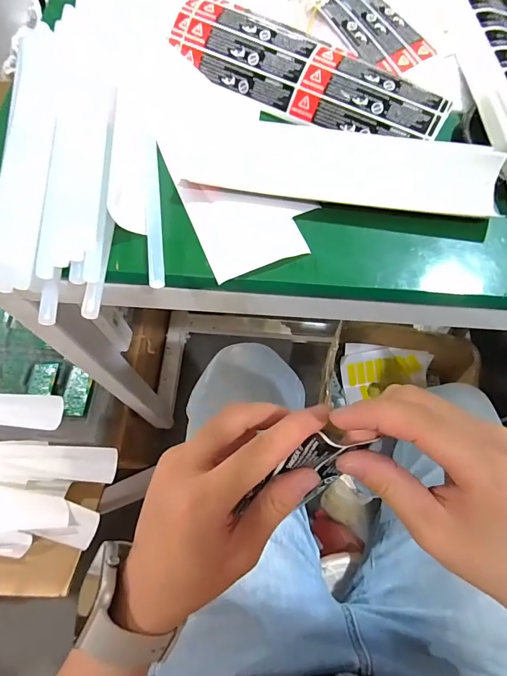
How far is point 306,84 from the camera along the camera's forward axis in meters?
0.35

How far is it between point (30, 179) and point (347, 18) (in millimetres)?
340

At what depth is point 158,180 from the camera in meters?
0.34

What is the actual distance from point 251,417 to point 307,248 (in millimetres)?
154

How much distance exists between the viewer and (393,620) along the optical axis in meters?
0.39

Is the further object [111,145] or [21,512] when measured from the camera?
[21,512]

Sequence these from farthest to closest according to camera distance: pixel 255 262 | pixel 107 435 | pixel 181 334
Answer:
pixel 181 334 → pixel 107 435 → pixel 255 262

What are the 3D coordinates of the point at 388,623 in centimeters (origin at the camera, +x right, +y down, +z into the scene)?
(13.4, 28.2, 38.9)

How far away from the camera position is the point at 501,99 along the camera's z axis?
340mm

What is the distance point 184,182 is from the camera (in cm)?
34.1

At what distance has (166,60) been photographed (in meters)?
0.38

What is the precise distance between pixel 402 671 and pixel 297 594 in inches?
4.28

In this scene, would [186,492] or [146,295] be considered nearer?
[186,492]

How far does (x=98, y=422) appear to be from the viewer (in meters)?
0.74

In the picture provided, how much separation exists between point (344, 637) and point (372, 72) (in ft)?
1.68

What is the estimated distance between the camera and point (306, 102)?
35.8 cm

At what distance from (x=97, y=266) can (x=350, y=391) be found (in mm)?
870

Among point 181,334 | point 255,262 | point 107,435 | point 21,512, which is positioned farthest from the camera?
point 181,334

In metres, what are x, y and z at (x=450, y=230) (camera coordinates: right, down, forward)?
(0.164, -0.089, 0.327)

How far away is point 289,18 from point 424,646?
629mm

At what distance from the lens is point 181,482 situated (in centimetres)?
19.8

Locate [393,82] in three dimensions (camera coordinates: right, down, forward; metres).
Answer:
(0.122, -0.222, 0.346)

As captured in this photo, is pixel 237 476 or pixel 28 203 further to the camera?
pixel 28 203
